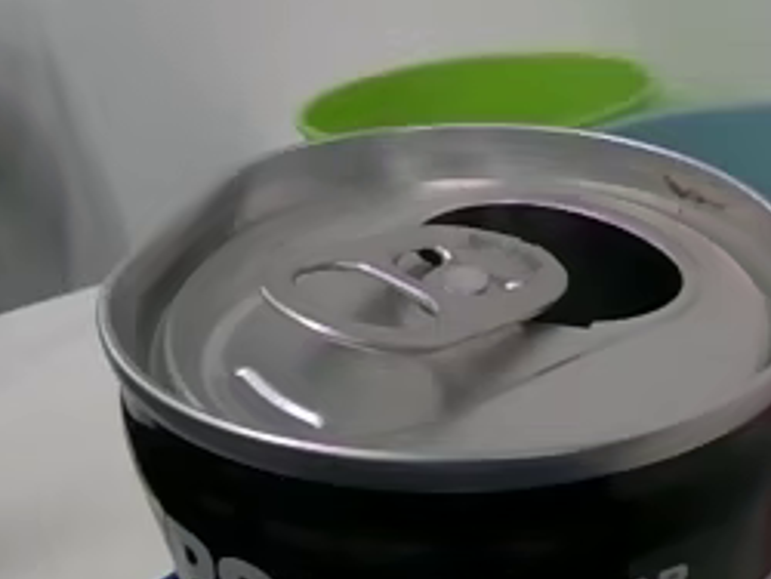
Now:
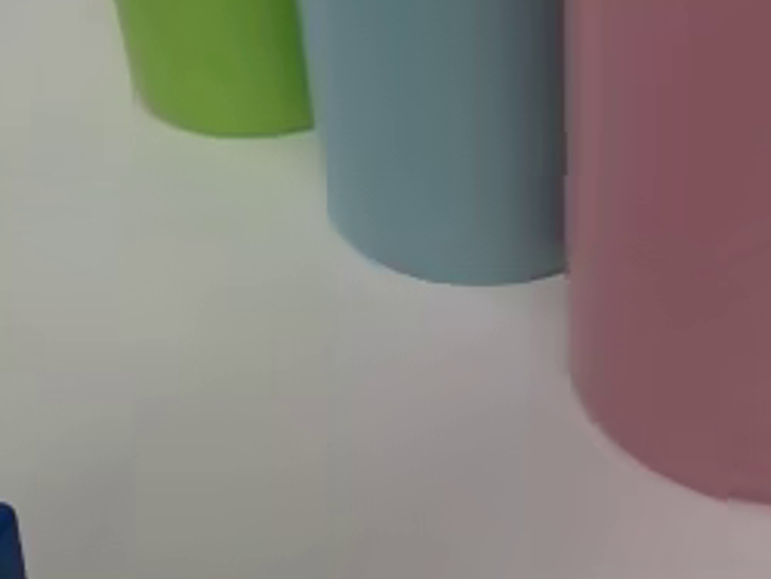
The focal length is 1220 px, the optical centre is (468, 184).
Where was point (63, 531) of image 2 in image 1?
out of view
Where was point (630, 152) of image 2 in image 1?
out of view
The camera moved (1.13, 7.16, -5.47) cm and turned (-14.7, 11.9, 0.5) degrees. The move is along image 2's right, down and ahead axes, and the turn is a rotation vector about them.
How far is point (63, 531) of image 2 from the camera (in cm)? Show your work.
In image 1: out of view, so can't triangulate
Depth by eye ≈ 40.7 cm
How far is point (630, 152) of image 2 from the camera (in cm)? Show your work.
In image 1: out of view, so can't triangulate
Depth by eye ≈ 36.9 cm
